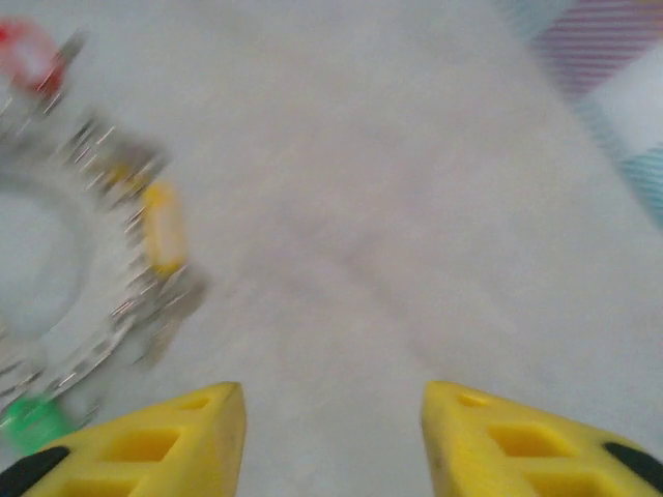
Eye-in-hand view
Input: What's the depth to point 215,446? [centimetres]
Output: 7.4 centimetres or so.
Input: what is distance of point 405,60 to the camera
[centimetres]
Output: Around 35.2 centimetres.
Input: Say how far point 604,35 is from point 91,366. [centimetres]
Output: They're about 53.9 centimetres apart.
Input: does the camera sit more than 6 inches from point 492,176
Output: yes
